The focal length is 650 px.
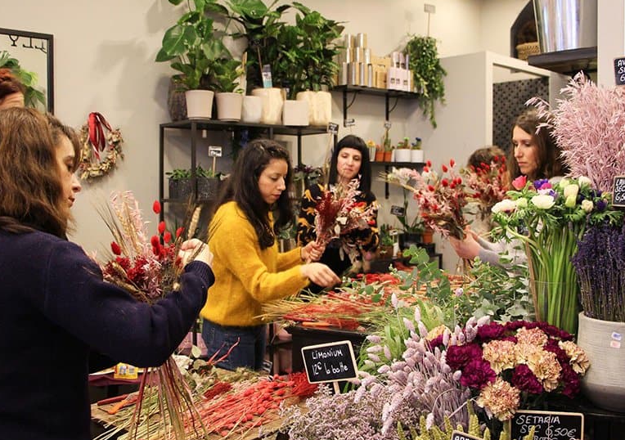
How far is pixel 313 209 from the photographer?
3117 mm

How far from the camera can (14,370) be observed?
1.33 metres

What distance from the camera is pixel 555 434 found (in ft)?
4.12

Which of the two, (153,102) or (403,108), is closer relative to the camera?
(153,102)

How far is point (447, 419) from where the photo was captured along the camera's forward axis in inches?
50.9

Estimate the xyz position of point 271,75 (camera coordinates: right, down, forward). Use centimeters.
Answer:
(-30, -106, 478)

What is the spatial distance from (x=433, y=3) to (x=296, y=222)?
9.88 feet

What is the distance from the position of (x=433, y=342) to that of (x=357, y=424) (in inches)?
9.4

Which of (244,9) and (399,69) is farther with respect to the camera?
(399,69)

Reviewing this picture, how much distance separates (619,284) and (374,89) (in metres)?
4.55

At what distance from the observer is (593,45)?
6.94 feet

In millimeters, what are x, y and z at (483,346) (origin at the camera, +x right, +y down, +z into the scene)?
(356, 262, 1352)

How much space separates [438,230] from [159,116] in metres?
2.66

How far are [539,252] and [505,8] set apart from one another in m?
6.24

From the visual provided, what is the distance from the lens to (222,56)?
462 centimetres

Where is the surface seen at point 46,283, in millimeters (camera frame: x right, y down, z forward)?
(-523, 124, 1282)

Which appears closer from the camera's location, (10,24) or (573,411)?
(573,411)

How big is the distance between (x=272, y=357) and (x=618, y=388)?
2612mm

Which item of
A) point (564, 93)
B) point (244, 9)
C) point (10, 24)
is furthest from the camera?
point (244, 9)

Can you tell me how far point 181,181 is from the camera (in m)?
4.37

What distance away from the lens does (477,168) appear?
353 cm

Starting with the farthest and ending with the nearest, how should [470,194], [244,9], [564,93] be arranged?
[244,9] > [470,194] > [564,93]

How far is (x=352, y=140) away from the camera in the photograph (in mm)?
3758
